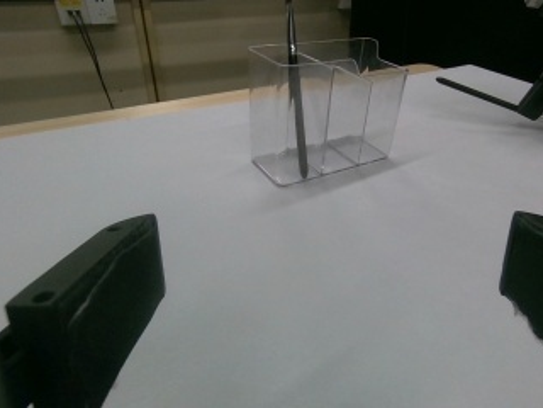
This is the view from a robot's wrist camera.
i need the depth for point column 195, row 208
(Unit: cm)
28.6 cm
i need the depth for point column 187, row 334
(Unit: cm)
19.6 cm
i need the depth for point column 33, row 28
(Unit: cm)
118.3 cm
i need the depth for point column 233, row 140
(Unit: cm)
38.3 cm
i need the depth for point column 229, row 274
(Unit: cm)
23.0 cm
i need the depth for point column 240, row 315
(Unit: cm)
20.6 cm
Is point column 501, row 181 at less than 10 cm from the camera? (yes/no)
no
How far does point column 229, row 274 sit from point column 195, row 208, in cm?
7.6 cm
